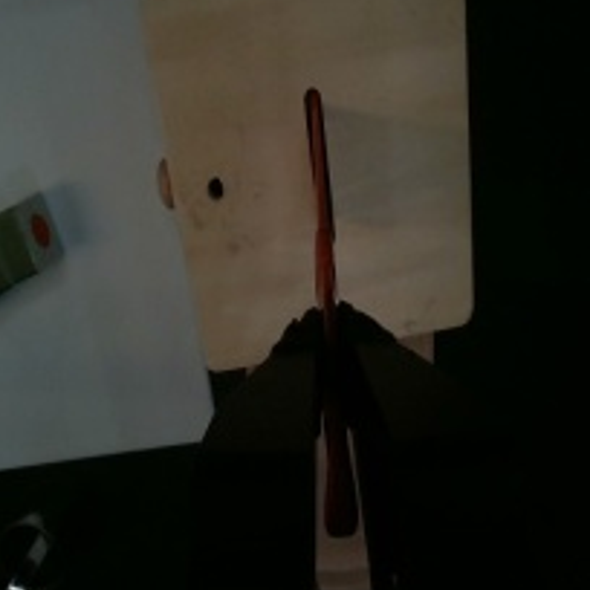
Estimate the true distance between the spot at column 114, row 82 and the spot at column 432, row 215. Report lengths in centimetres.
~23 cm
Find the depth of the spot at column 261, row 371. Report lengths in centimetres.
~10 cm
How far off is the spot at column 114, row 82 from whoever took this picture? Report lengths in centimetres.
~31 cm
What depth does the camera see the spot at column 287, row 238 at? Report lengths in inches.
~9 in
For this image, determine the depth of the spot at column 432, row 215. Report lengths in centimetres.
~22 cm
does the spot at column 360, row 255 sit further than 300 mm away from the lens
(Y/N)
N
